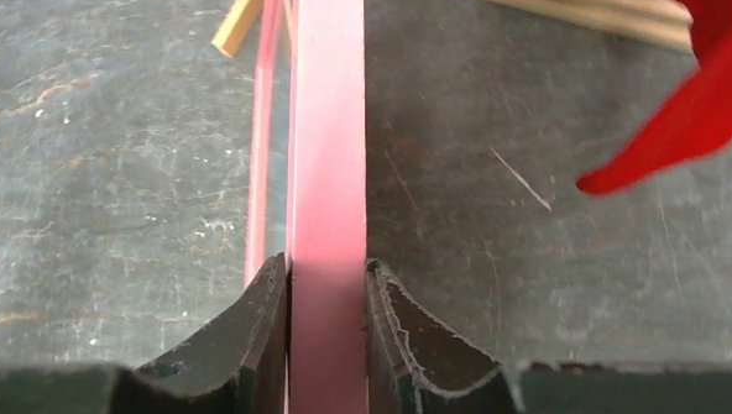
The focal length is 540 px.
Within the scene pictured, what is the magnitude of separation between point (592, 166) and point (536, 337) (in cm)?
13.7

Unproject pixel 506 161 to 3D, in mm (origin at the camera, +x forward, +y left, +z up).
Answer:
(436, -112, 37)

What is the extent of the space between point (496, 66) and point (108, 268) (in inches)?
16.27

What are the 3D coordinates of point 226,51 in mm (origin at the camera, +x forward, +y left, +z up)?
(533, 141, 157)

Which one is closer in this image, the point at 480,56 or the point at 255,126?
the point at 480,56

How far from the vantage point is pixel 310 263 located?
0.136 meters

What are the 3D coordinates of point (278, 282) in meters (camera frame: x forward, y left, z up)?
(0.119, 0.020, -0.017)

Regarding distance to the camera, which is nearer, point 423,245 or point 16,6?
point 423,245

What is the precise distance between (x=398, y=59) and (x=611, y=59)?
17.4 cm

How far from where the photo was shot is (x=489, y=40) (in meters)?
0.468

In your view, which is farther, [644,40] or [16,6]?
[16,6]

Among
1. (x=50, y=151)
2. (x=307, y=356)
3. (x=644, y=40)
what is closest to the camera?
(x=307, y=356)

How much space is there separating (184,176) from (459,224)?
0.272 metres

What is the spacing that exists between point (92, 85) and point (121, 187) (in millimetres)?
141

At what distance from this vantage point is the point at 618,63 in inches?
17.00

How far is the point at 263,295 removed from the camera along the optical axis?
0.359ft

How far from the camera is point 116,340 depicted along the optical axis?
0.492 m

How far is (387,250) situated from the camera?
44.3 centimetres

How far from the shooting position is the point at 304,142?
14.0 centimetres

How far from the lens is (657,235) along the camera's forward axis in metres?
0.392

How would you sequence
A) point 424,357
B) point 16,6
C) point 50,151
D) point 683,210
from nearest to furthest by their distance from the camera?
point 424,357 → point 683,210 → point 50,151 → point 16,6

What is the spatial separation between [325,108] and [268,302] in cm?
5.9

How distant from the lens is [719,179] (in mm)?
390
